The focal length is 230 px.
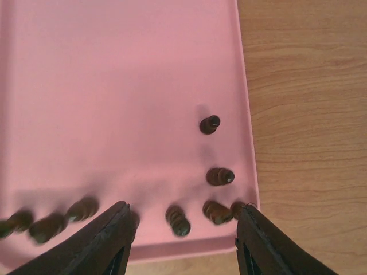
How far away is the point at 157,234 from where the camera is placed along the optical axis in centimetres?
19.4

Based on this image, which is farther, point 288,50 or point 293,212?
point 288,50

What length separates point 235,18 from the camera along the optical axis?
234mm

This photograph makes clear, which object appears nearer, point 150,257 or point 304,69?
point 150,257

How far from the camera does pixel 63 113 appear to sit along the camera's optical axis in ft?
0.653

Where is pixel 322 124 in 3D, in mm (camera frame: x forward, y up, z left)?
(236, 13, -147)

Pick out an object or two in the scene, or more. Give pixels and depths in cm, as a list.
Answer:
- tray [115, 85]: 21.0 cm

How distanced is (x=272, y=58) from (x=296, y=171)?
0.398 feet

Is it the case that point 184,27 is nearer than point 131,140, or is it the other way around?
point 131,140

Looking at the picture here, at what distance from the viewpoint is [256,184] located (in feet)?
0.662

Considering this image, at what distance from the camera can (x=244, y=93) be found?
0.714 feet

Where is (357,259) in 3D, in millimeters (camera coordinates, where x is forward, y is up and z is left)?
(220, -120, -171)

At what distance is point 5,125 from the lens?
18.8cm

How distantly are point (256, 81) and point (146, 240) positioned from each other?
0.611 feet

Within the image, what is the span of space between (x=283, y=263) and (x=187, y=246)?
15.6cm

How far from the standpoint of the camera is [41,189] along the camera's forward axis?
0.613ft

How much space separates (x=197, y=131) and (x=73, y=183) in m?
0.119

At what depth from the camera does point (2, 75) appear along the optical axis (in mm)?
192
